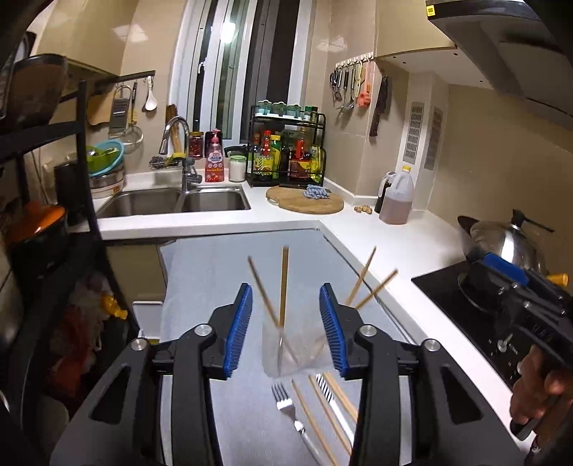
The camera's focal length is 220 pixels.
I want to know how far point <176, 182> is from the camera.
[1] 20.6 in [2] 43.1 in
2

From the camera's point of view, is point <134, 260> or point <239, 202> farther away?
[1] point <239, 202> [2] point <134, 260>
1

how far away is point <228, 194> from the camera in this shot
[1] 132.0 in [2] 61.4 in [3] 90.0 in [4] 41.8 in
4

